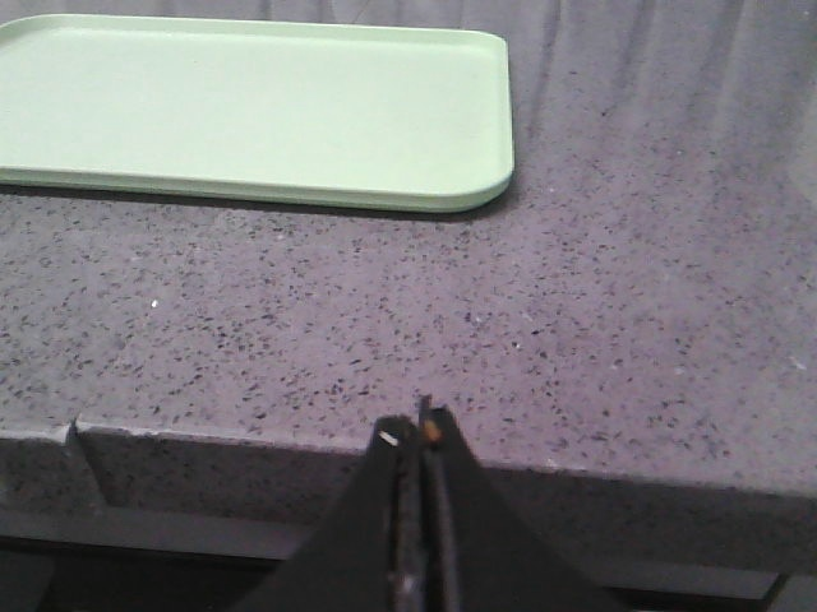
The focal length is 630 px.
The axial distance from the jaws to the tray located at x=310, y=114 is 10.8 in.
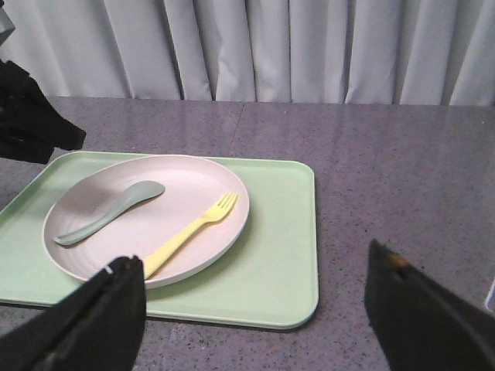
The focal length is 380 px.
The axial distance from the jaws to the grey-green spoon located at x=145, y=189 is 13.4 in.
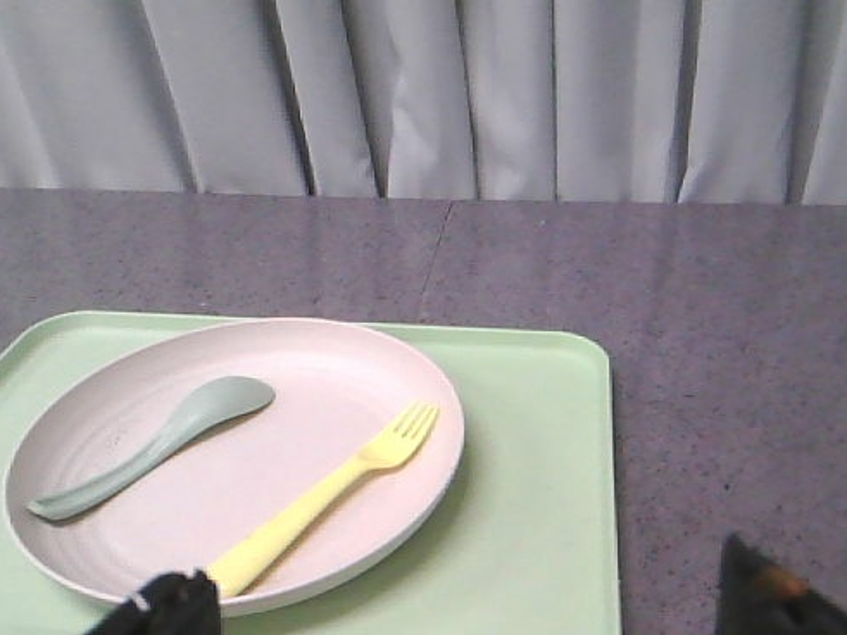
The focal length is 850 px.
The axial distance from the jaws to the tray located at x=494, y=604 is 8.5 in.
